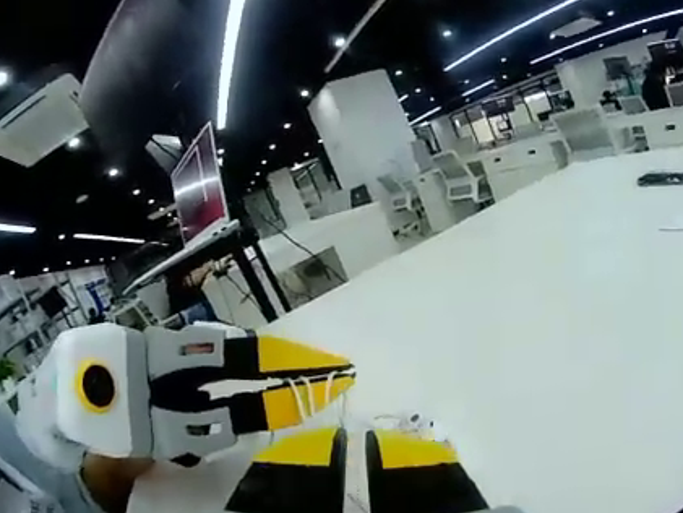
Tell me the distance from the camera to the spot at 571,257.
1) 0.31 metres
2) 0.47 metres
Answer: 1
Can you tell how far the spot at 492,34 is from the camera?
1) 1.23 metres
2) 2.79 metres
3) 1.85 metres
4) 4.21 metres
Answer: 4
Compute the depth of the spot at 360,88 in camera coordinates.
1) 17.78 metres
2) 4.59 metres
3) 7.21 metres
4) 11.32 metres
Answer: 2
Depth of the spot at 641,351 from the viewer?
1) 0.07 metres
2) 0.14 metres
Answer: 2
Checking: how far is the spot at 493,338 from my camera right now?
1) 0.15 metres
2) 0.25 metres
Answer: 2
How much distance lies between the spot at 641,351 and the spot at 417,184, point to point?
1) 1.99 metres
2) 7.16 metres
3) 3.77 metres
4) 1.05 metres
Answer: 3
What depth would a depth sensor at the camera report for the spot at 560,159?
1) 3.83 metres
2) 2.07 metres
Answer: 2
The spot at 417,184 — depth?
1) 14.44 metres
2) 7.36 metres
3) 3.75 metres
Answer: 3
